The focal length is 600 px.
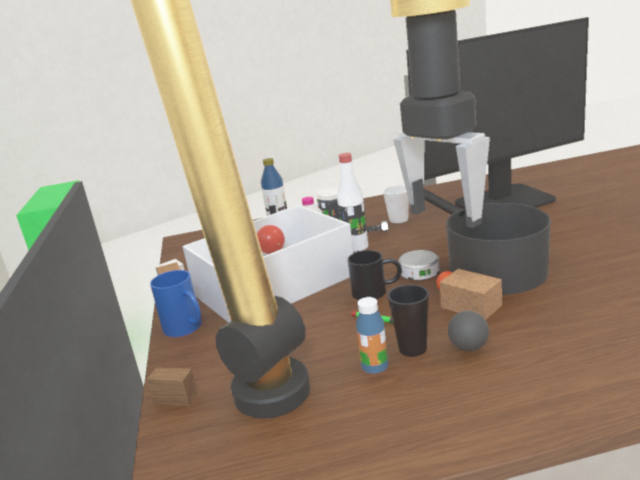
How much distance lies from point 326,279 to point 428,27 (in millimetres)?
783

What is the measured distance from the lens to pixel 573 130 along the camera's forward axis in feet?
5.20

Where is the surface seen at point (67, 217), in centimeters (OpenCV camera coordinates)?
(-59.1, -5.3, 139.5)

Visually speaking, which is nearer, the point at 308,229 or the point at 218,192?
the point at 218,192

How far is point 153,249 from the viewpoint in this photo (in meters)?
4.07

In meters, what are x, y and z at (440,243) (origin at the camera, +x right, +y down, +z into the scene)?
(0.283, 0.008, 1.403)

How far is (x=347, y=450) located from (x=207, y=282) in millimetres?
522

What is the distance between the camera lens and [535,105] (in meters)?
1.52

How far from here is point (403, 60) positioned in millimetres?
5542

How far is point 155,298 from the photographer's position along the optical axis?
114.6 centimetres

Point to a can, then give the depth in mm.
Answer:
[419,265], 1232 mm

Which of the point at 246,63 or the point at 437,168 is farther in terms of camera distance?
the point at 246,63

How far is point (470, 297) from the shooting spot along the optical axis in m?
1.07

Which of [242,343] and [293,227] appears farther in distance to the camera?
[293,227]

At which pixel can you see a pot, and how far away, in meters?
(499, 256), 1.115 meters

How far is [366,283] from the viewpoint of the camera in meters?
1.18

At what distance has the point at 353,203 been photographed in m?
1.38

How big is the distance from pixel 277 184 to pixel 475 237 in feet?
1.83

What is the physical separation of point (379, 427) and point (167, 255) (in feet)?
2.92
